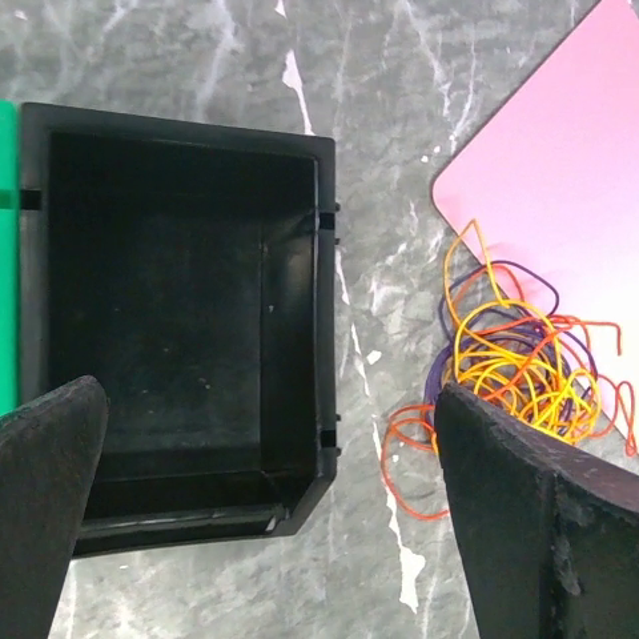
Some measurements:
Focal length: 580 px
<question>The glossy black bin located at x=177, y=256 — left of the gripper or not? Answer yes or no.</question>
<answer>Yes.</answer>
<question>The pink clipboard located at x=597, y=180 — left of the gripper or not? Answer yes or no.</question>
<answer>No.</answer>
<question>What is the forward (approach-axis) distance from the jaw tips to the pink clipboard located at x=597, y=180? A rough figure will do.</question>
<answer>24 centimetres.</answer>
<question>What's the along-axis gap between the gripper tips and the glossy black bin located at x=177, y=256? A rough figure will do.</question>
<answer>13 centimetres.</answer>
